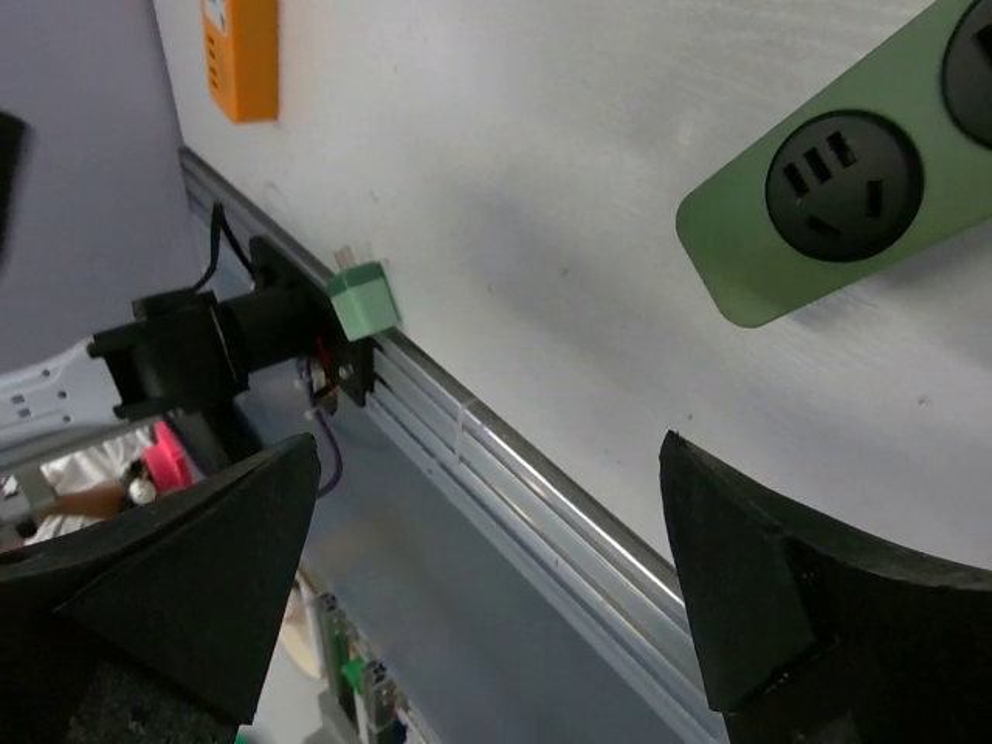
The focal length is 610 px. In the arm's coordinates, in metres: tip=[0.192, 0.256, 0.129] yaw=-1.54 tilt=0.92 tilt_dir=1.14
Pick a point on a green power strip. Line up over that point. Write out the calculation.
Green power strip: at (760, 279)
Spot straight below the gripper: (745, 316)
Gap right in the picture ≈ 0.017 m
Gap up in the picture ≈ 0.026 m
Picture right, in the arm's axes = (cos(yaw), sin(yaw)) = (cos(-1.54), sin(-1.54)) = (0.031, -1.000)
Picture up, in the arm's axes = (-sin(yaw), cos(yaw)) = (1.000, 0.031)
Move = gap right × picture right + gap up × picture up = 0.017 × (0.031, -1.000) + 0.026 × (1.000, 0.031) = (0.027, -0.016) m
Target = tip + move = (0.192, 0.256) + (0.027, -0.016) = (0.219, 0.240) m
Length of the move = √(0.027² + (-0.016)²) = 0.031 m
Already lined up (within 0.02 m)? 0.031 ≥ 0.02, so no
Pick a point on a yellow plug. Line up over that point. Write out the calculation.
Yellow plug: at (239, 27)
Spot straight below the gripper: (745, 316)
Gap right in the picture ≈ -0.355 m
Gap up in the picture ≈ 0.091 m
Picture right, in the arm's axes = (cos(yaw), sin(yaw)) = (cos(-1.54), sin(-1.54)) = (0.031, -1.000)
Picture up, in the arm's axes = (-sin(yaw), cos(yaw)) = (1.000, 0.031)
Move = gap right × picture right + gap up × picture up = -0.355 × (0.031, -1.000) + 0.091 × (1.000, 0.031) = (0.080, 0.358) m
Target = tip + move = (0.192, 0.256) + (0.080, 0.358) = (0.272, 0.614) m
Length of the move = √(0.080² + 0.358²) = 0.367 m
Already lined up (within 0.02 m)? 0.367 ≥ 0.02, so no
